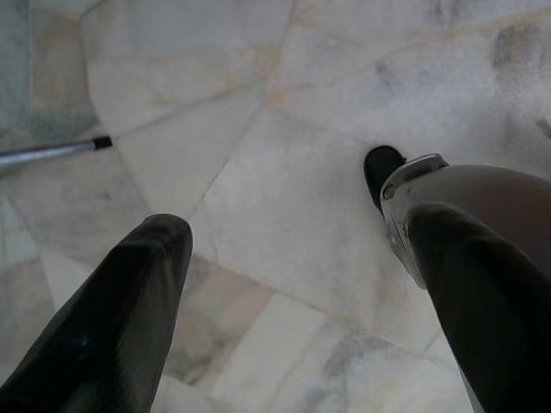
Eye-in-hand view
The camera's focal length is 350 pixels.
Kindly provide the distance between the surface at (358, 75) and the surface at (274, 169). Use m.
around 0.21 meters

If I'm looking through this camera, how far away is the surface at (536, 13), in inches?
around 20 inches

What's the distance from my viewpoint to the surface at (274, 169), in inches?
around 25 inches

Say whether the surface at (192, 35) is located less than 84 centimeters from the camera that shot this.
yep

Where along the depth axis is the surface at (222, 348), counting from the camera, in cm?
around 72 centimeters

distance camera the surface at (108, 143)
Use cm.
around 68 centimeters

